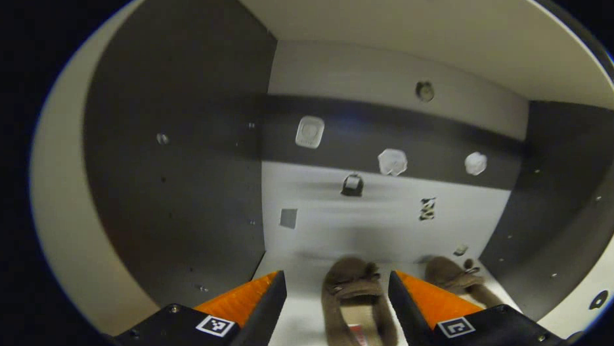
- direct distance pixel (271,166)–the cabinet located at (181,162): 8 inches
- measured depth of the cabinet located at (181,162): 6 inches
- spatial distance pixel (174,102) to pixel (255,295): 6 inches
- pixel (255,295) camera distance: 4 inches
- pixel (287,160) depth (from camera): 13 inches
